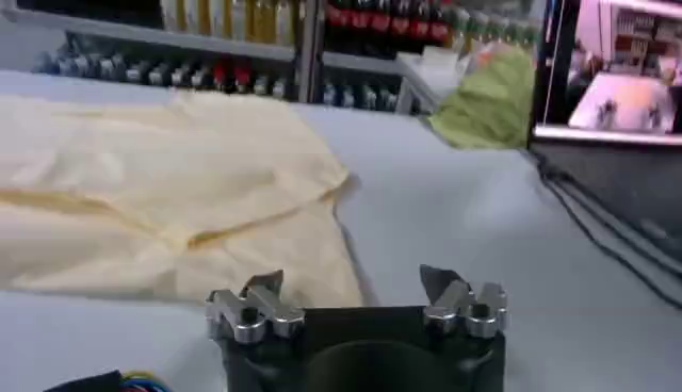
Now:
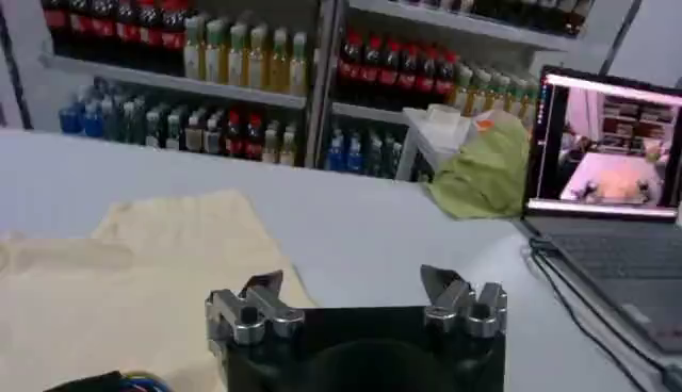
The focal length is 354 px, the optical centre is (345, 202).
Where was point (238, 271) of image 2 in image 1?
[224, 194]
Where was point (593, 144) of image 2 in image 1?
[604, 64]
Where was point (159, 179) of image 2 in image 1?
[135, 112]
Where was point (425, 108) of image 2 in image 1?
[421, 52]
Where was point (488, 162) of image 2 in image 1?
[491, 93]
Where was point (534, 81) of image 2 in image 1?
[535, 23]
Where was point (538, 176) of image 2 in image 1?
[545, 100]
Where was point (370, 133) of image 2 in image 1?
[363, 87]
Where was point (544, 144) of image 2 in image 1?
[551, 65]
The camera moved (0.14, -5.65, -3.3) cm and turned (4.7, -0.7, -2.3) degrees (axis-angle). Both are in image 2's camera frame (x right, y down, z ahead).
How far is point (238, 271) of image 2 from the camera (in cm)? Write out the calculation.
Same point in image 1: (224, 194)
Lens distortion: small
Without the rotation = (224, 194) rotated by (-4.7, 0.7, 2.3) degrees = (229, 218)
Parallax in y = 218 − 271 = -53 px
Pixels from centre = 218 − 202 = 16 px
Depth = (focal length × move down − pixels from centre × move ahead) ÷ parallax = (354 × (-5.65) − 16 × (-3.3)) ÷ (-53) = (-2000.1 − (-52.8)) ÷ (-53) = -1947.3 ÷ (-53) = 36.7 cm
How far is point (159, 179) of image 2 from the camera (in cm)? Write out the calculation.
Same point in image 1: (135, 112)
Lens distortion: small
Without the rotation = (135, 112) rotated by (-4.7, 0.7, 2.3) degrees = (148, 135)
Parallax in y = 135 − 179 = -44 px
Pixels from centre = 135 − 202 = -67 px
Depth = (focal length × move down − pixels from centre × move ahead) ÷ parallax = (354 × (-5.65) − (-67) × (-3.3)) ÷ (-44) = (-2000.1 − 221.1) ÷ (-44) = -2221.2 ÷ (-44) = 50.5 cm
